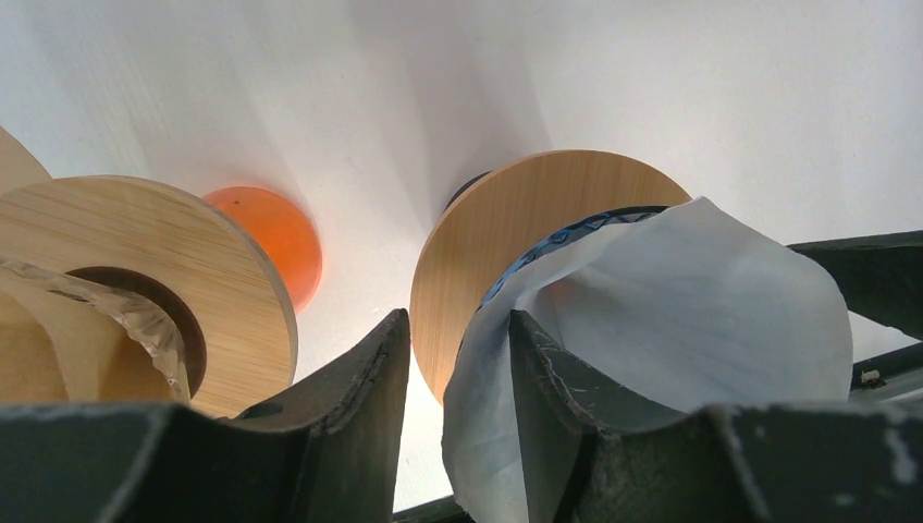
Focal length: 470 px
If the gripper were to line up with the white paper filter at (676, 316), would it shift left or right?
Looks like right.

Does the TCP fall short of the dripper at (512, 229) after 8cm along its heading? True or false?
False

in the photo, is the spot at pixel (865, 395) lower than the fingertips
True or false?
True.

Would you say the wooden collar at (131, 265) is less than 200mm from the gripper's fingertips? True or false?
True

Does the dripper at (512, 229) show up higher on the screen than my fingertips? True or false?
True.

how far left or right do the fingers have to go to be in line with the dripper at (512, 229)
Probably 0.019m right.

